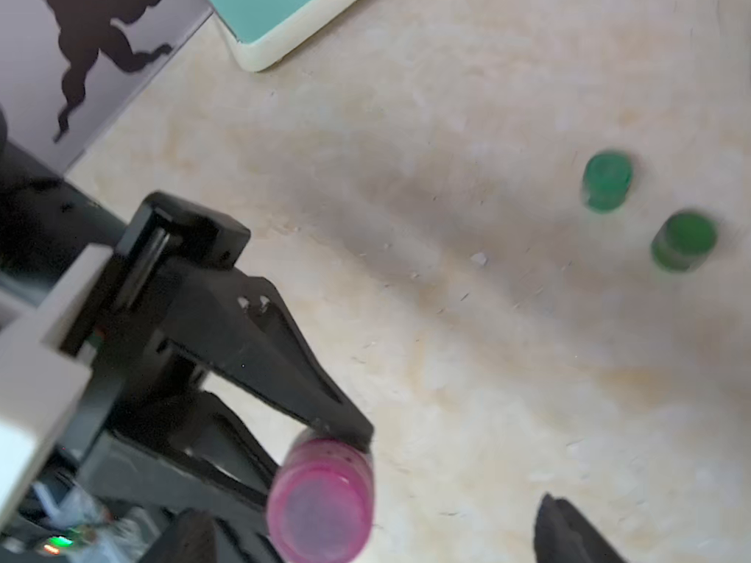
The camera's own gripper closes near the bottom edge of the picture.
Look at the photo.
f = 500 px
Input: Tell me which way, left or right, the TCP should go for the magenta paint jar at (323, 484).
Output: Left
Input: how far forward must the claw go to be level with the magenta paint jar at (323, 484)
In centimeters, please.
Output: Around 4.2 centimeters
